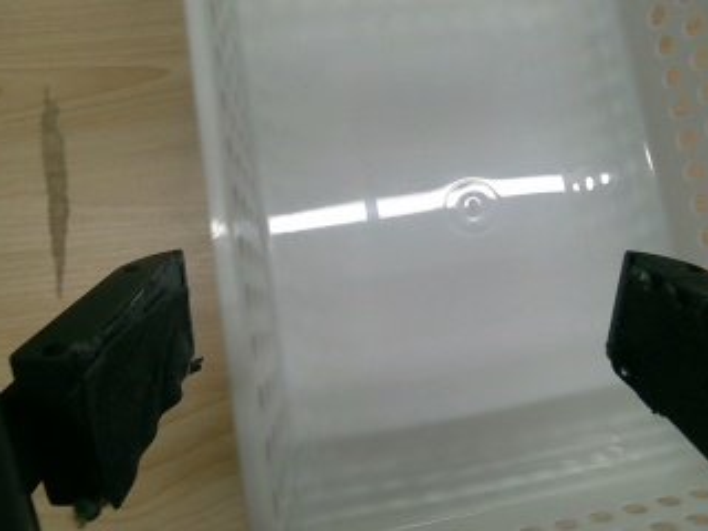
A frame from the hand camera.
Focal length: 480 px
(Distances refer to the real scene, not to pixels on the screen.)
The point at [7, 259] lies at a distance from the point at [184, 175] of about 3.2 inches.
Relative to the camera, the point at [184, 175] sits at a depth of 8.4 inches.
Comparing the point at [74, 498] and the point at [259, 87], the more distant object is the point at [259, 87].
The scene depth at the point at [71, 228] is 8.1 inches.
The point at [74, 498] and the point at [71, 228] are 6.6 inches apart.
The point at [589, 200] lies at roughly 9.0 inches from the camera.
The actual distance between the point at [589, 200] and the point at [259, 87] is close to 6.4 inches.
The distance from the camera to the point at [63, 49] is 8.4 inches.
